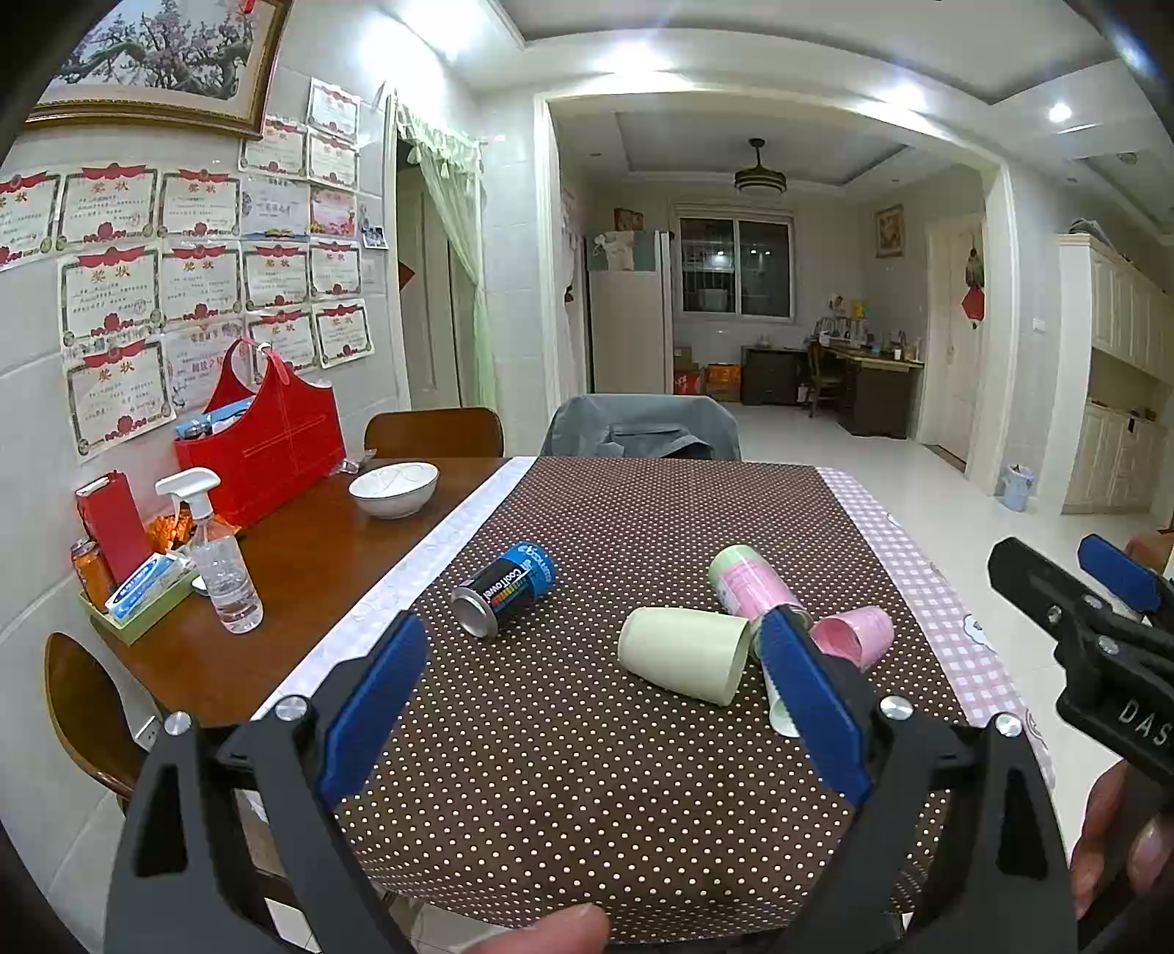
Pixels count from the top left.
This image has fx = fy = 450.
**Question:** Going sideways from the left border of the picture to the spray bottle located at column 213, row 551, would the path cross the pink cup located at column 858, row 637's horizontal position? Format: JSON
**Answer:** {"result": "no"}

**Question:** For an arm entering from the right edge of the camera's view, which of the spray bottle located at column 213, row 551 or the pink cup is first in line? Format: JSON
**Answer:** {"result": "the pink cup"}

